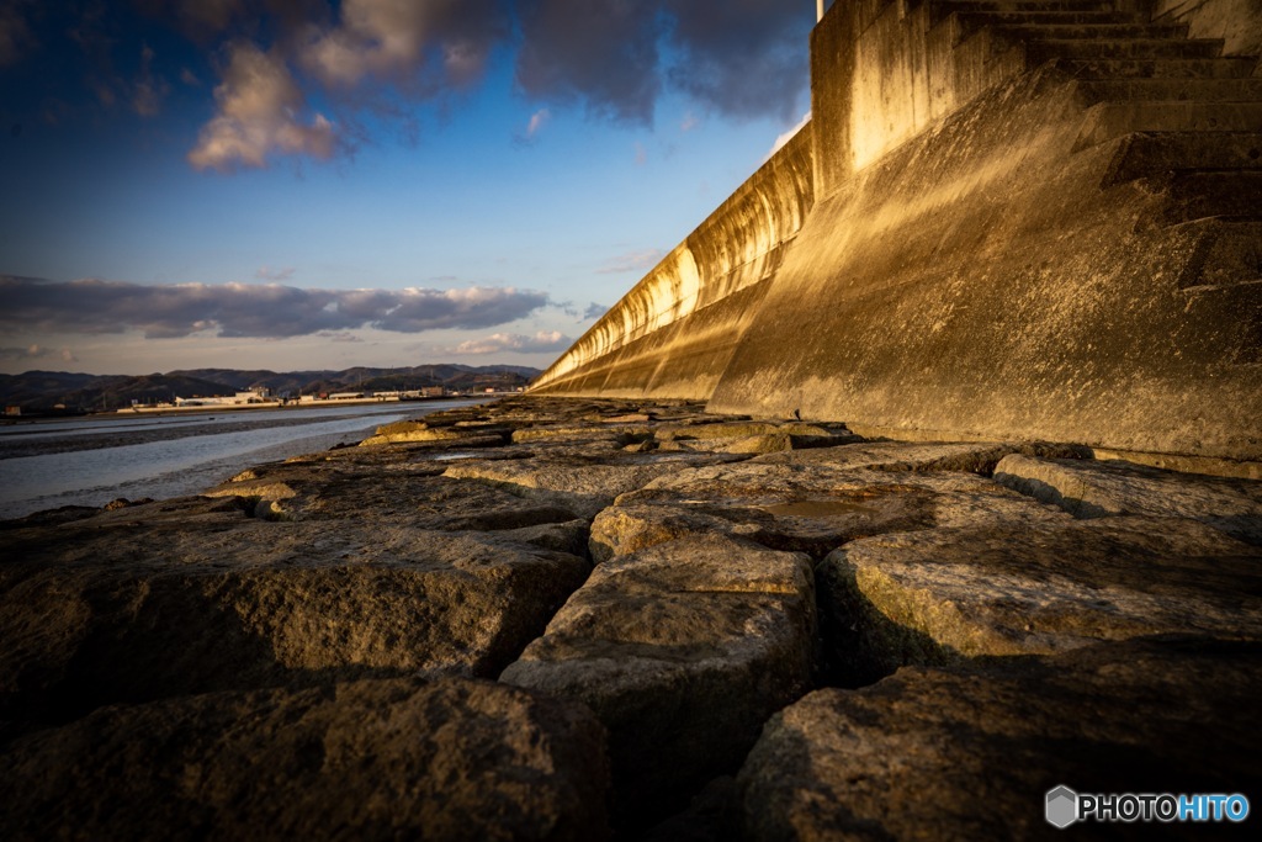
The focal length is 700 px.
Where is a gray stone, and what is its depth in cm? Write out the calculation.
Location: (804, 508)
Edge pixels: (595, 519), (1065, 515)
Span in pixels = sqrt((1065 - 595)^2 + (519 - 515)^2) = 470 px
Real span: about 124.3 cm
Depth = focal length * real span / span in pixels = 700 * 124.3 / 470 = 185.1 cm
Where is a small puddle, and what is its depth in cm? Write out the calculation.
Location: (816, 509)
Edge pixels: (763, 509), (871, 508)
Span in pixels = sqrt((871 - 763)^2 + (509 - 508)^2) = 108 px
Real span: about 29.1 cm
Depth = focal length * real span / span in pixels = 700 * 29.1 / 108 = 188.6 cm
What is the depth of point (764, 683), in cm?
118.3
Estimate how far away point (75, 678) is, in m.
1.290
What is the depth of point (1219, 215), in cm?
223.9
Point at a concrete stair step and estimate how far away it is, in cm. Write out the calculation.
Location: (1122, 49)
Edge pixels: (1001, 40), (1220, 47)
Span in pixels = sqrt((1220 - 1001)^2 + (47 - 40)^2) = 219 px
Real span: about 103.1 cm
Depth = focal length * real span / span in pixels = 700 * 103.1 / 219 = 329.5 cm
